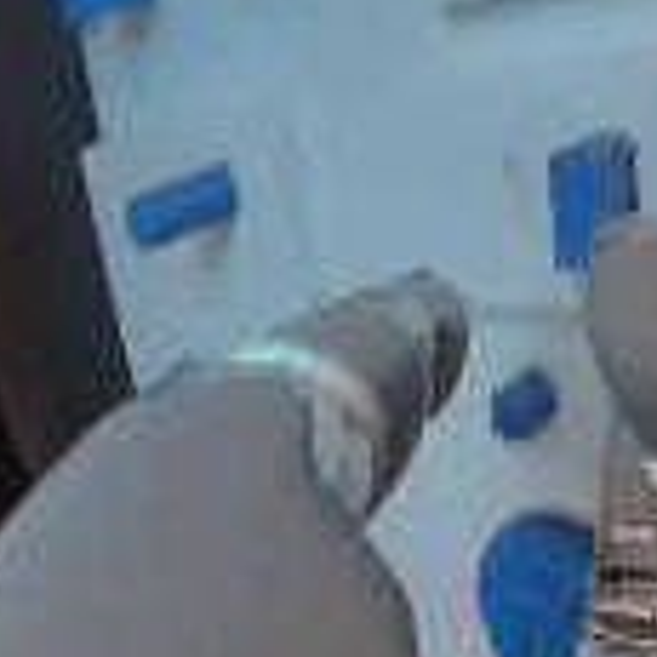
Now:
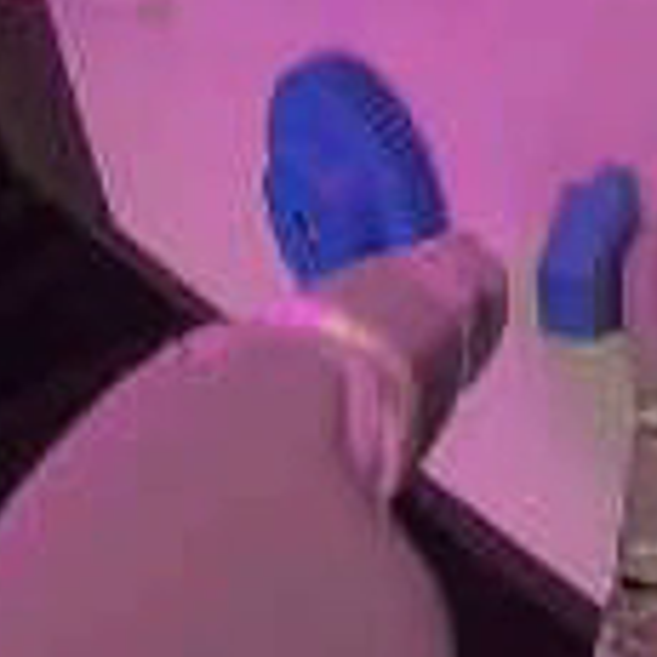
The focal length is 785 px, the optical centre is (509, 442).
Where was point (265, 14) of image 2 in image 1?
[482, 482]
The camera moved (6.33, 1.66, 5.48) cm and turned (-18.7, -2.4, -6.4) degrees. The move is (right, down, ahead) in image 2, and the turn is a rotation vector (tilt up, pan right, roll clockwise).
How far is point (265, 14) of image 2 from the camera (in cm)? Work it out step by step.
Same point in image 1: (482, 482)
Lens distortion: too large to triangulate
Depth by eye ≈ 18.6 cm
